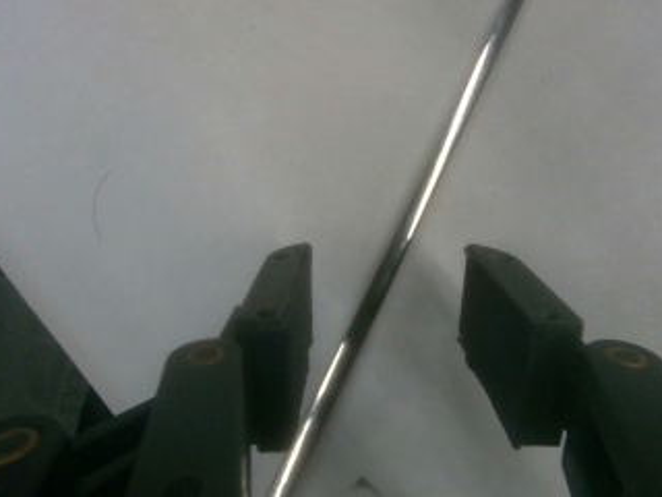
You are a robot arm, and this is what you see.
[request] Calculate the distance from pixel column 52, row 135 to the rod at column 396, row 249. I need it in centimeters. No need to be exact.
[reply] 10 cm
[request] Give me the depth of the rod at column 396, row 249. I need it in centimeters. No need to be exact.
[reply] 12 cm
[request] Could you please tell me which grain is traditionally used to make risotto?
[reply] Rice, often Arborio
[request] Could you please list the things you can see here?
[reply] A shiny metal rod, dark gripper fingers, a pale surface
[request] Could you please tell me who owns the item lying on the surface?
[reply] Sorry, I can't tell from the photo.
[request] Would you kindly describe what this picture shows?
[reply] A shiny, thin metal rod lies diagonally across a pale surface, between the two dark fingers of a gripper.
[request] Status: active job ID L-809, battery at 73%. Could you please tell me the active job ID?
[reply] The active job ID is L-809.
